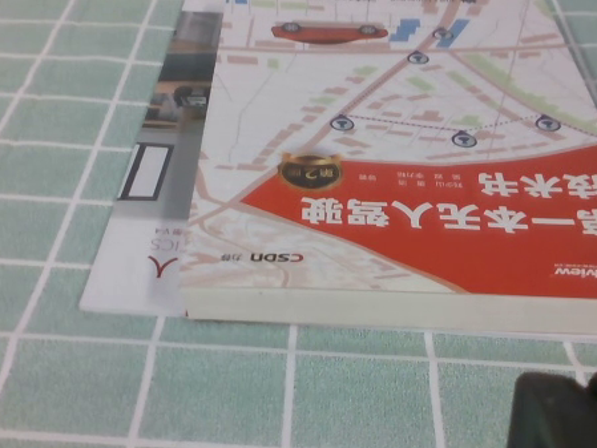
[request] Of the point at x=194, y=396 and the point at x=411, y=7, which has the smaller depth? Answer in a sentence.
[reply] Between the point at x=411, y=7 and the point at x=194, y=396, the nearer to the camera turns out to be the point at x=194, y=396.
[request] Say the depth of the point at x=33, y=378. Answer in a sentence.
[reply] In this image, the depth of the point at x=33, y=378 is roughly 0.287 m.
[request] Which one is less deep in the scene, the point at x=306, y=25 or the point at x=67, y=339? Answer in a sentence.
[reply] Of the point at x=306, y=25 and the point at x=67, y=339, the lower depth value goes to the point at x=67, y=339.
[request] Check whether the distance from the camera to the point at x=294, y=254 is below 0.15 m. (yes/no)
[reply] No.
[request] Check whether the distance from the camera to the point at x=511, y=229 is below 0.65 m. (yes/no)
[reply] Yes.
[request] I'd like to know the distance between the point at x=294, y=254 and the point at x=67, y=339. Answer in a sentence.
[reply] In the real scene, the point at x=294, y=254 and the point at x=67, y=339 are separated by 0.092 m, point to point.
